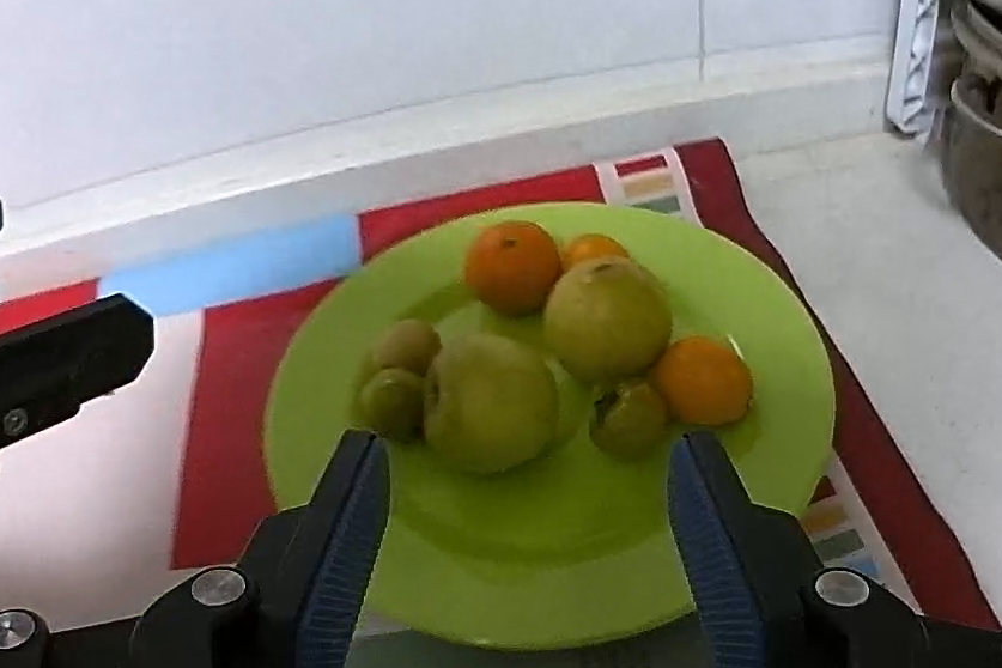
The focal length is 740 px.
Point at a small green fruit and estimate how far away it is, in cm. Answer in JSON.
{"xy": [626, 420], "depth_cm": 25.2}
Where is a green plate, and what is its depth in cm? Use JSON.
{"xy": [540, 556], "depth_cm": 23.2}
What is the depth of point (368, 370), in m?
0.300
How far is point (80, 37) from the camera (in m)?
0.313
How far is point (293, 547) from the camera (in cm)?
8.4
